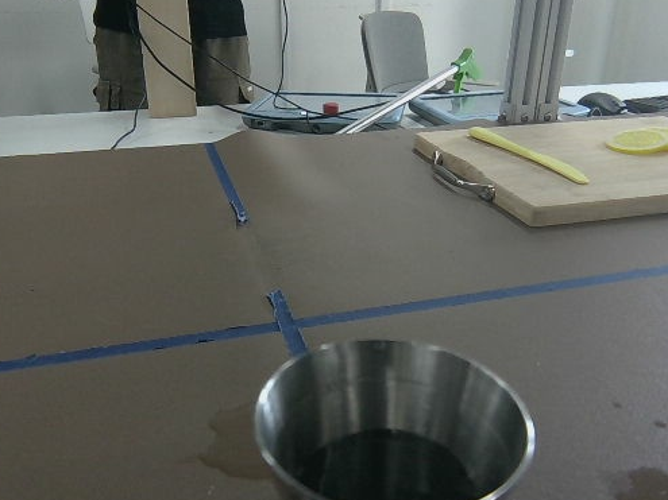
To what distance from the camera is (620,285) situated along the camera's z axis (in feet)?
1.33

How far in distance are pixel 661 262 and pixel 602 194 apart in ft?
0.29

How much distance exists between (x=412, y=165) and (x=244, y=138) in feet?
0.65

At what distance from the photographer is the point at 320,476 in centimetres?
15.1

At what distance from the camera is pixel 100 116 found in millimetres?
1281

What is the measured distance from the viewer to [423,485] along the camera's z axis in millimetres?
152

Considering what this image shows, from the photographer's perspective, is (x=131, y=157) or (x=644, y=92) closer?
(x=131, y=157)

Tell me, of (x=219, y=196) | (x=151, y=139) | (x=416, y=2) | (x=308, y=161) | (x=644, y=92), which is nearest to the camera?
(x=219, y=196)

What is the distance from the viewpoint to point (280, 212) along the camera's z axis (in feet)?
1.70

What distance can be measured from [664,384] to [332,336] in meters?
0.17

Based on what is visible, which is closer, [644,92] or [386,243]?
[386,243]

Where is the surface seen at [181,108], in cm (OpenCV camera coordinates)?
(-30.5, -28.3, 125.3)

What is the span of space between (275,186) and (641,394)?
0.36 metres

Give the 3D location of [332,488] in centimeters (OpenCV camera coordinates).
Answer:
(0.0, 5.8, 15.2)

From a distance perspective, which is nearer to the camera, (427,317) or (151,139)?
(427,317)

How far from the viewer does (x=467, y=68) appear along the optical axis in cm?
135.9

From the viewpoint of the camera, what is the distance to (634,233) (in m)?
0.48

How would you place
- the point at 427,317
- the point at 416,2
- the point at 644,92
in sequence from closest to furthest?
the point at 427,317 < the point at 644,92 < the point at 416,2

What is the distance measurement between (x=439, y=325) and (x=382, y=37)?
6.207 ft

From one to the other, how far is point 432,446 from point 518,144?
538 mm

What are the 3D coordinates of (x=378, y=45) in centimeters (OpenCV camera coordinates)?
(14.7, -67.8, 208.1)

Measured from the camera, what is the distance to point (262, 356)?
0.33 m

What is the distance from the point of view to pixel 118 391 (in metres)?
0.30
